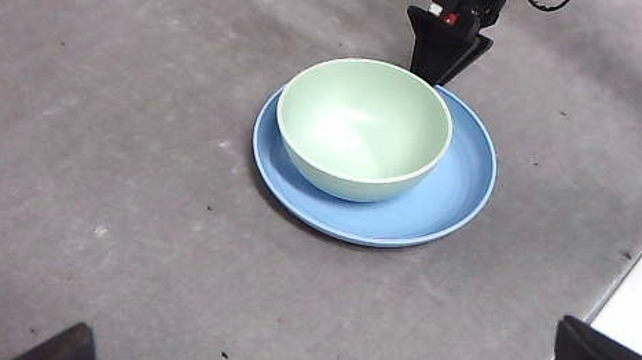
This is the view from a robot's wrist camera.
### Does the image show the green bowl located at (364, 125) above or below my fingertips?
Above

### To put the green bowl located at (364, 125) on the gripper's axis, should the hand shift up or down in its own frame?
Down

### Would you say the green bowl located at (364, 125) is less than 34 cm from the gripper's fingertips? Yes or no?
No

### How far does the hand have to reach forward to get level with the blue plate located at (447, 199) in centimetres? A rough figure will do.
Roughly 36 cm

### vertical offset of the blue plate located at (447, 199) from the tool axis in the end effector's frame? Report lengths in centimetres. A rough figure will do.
Down by 11 cm

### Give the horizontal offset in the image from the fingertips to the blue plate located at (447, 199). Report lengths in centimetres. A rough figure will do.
Right by 10 cm

